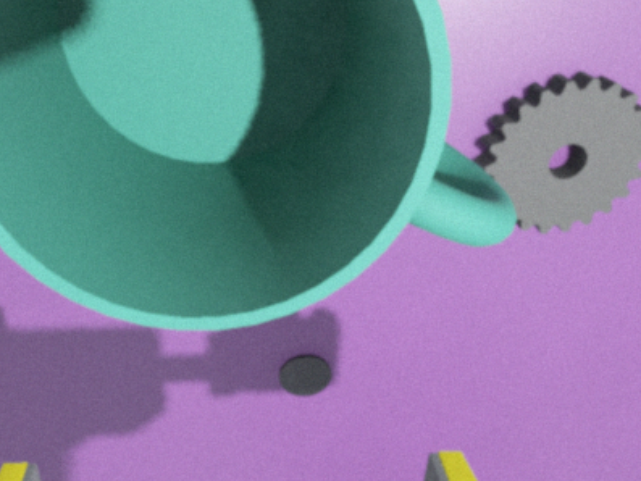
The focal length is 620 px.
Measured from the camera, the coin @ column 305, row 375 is 228 mm away.
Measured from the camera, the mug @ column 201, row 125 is 173 mm away.
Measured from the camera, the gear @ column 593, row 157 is 191 mm away.
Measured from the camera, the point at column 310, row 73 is 170 mm away.
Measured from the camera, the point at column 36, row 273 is 105 mm away.
